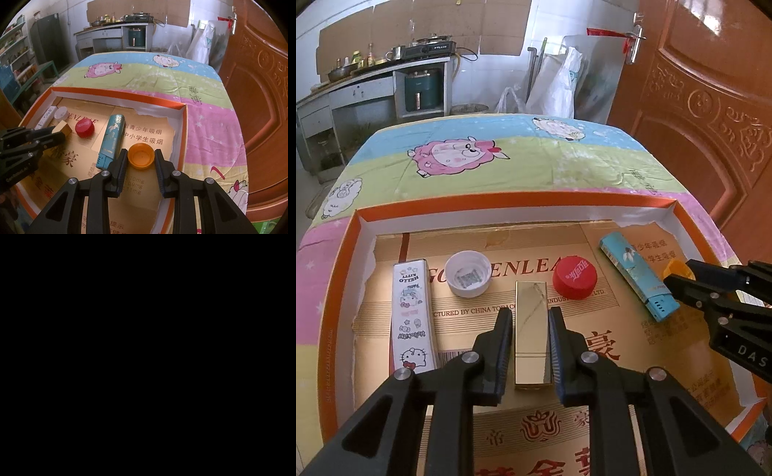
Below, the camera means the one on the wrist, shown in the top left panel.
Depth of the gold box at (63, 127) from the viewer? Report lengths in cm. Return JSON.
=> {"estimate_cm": 13.6}
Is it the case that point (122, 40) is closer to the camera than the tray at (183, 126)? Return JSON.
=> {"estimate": false}
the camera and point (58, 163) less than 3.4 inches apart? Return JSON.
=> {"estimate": false}
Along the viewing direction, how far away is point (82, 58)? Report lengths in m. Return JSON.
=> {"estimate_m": 1.522}
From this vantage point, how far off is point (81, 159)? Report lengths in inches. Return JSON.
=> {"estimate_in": 4.9}
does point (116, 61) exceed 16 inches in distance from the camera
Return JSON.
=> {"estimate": false}
